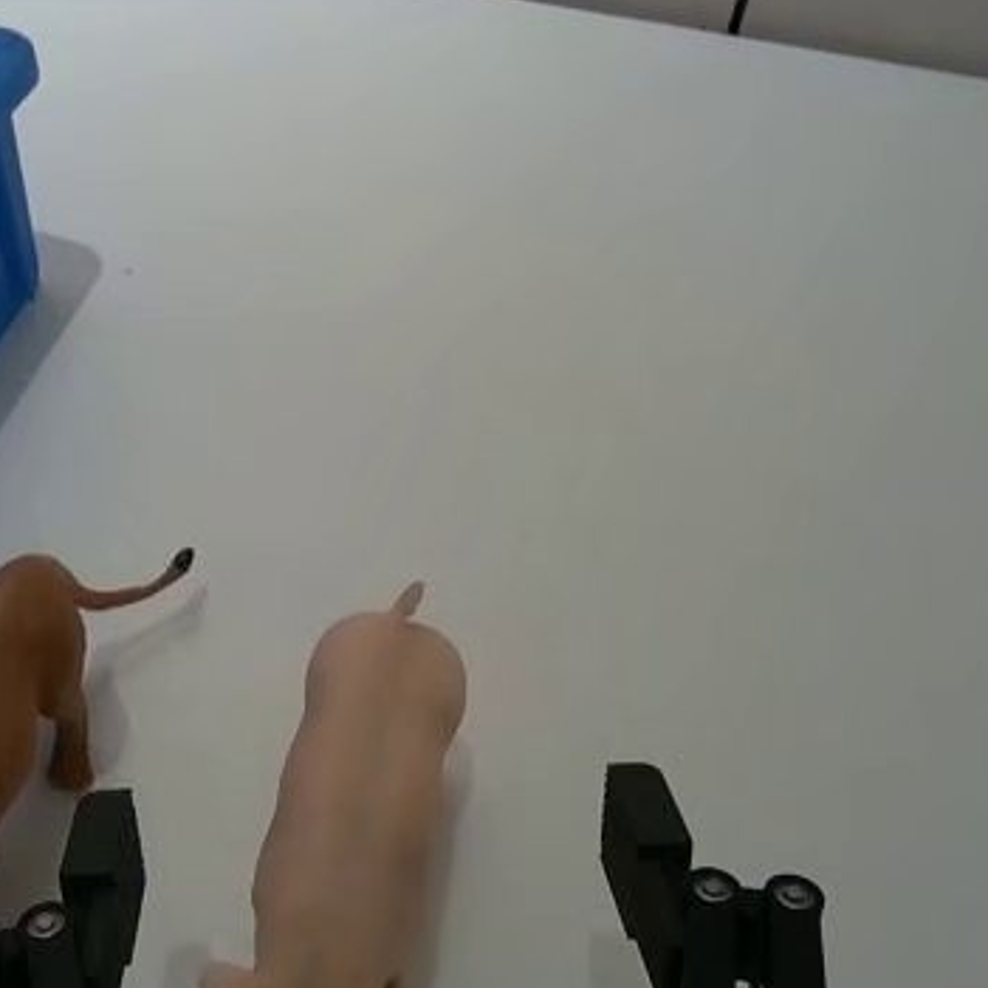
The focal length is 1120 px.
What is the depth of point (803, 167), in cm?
38.6
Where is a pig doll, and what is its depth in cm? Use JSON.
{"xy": [359, 805], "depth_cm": 18.5}
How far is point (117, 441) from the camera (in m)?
0.292
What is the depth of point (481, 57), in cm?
42.6
